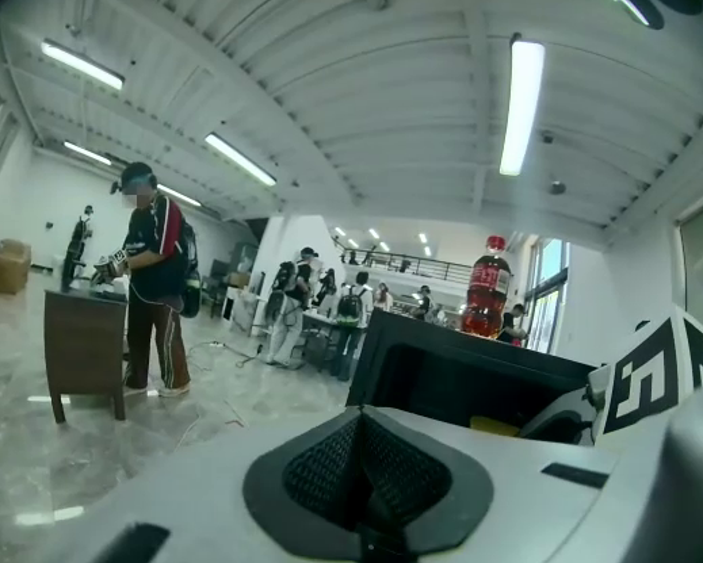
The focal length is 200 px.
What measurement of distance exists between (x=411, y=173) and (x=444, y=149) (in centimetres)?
61.0

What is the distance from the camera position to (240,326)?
11.059 ft

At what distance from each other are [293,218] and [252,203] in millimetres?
1233

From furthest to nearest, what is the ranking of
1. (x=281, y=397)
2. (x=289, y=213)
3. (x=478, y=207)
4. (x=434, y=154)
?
(x=289, y=213) → (x=478, y=207) → (x=434, y=154) → (x=281, y=397)

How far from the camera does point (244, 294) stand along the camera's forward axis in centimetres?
348.3

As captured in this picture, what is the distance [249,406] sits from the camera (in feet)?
4.535

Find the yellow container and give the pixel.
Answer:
(493,426)

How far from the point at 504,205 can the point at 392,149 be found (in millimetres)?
1643

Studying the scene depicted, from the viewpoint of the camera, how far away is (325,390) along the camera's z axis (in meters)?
2.117

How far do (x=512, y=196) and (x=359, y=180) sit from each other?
6.755ft

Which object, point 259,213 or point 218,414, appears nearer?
point 218,414

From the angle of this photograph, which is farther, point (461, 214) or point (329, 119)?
point (461, 214)

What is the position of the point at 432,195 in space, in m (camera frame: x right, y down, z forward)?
(1.130, -1.229, 2.714)

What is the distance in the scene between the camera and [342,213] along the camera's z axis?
3470 millimetres

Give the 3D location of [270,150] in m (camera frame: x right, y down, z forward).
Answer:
(-1.114, -1.837, 2.548)

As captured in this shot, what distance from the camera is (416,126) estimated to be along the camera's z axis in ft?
5.541

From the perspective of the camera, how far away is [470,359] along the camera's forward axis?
19.4cm

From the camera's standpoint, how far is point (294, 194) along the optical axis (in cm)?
371.5

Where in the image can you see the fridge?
(457, 371)
